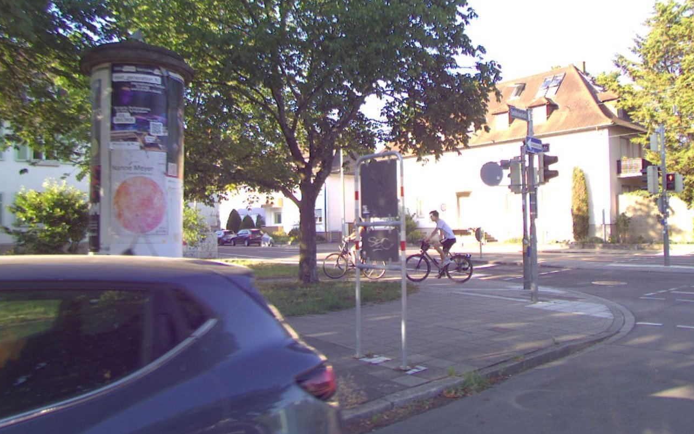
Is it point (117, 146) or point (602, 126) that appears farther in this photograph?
point (602, 126)

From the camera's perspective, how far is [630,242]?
3137 centimetres

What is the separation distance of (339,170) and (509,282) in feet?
140

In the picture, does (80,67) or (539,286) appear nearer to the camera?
(80,67)

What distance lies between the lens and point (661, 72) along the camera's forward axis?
101ft

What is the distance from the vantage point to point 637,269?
16640 mm

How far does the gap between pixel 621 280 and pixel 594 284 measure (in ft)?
3.92

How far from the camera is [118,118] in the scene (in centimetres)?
768

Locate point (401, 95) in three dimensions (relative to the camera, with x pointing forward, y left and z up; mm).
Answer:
(14666, -1495, 3199)

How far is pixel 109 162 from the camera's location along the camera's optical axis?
7.69m

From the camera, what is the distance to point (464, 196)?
4293 centimetres

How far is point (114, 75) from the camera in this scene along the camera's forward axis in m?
7.70

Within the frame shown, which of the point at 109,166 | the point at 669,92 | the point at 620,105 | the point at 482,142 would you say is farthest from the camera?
the point at 482,142

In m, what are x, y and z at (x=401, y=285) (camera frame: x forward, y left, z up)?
(12.67, -1.27, -1.52)

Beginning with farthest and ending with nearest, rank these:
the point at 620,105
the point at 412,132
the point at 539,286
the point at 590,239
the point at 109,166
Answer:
the point at 620,105
the point at 590,239
the point at 412,132
the point at 539,286
the point at 109,166

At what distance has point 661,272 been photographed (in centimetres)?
1575

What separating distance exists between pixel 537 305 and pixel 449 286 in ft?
9.76

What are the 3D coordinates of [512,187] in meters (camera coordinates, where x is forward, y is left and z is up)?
(13.08, -3.99, 0.69)

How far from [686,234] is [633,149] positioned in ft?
23.3

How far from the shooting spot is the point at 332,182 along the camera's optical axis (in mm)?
55989

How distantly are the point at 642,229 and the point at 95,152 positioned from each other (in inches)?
1334

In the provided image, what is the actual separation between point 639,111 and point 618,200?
17.9ft

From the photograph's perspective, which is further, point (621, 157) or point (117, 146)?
point (621, 157)
